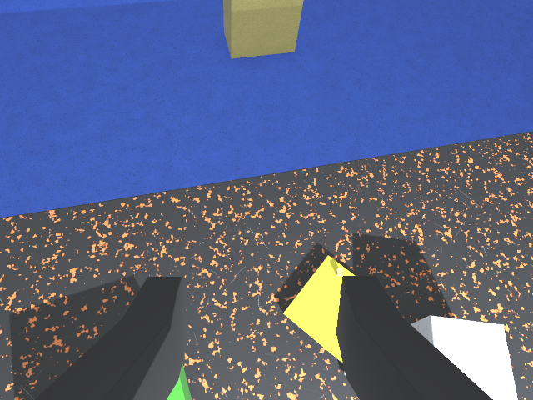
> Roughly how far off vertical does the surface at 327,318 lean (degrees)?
90 degrees
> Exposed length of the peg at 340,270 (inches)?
0.3 inches
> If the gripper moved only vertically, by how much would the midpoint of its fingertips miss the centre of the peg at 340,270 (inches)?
4.8 inches
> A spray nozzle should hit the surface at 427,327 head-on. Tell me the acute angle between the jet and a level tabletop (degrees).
1 degree
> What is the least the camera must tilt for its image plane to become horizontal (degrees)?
29 degrees
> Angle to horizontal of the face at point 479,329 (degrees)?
0 degrees
